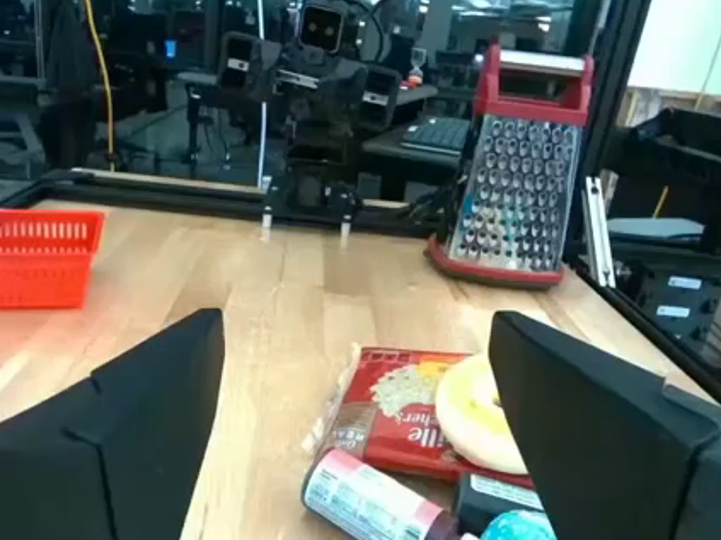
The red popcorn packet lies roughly 26.0 cm from the fingertips.
